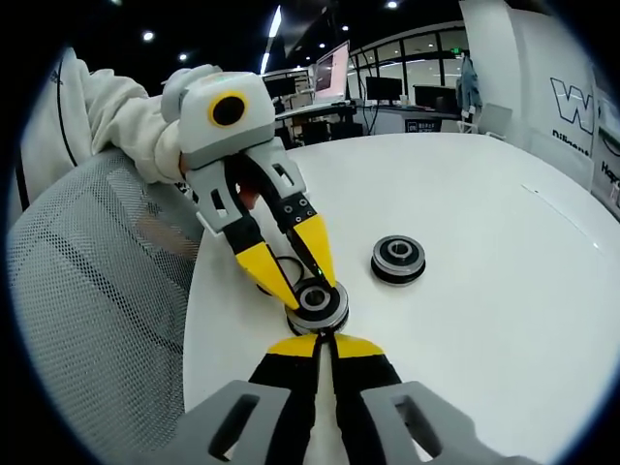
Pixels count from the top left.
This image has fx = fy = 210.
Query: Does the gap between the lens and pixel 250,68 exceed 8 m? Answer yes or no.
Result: No.
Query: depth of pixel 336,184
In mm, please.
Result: 304 mm.
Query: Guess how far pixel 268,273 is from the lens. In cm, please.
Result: 11.6 cm, roughly.
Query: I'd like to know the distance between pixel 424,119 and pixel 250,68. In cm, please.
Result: I get 421.2 cm.
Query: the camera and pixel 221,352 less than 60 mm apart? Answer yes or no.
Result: No.
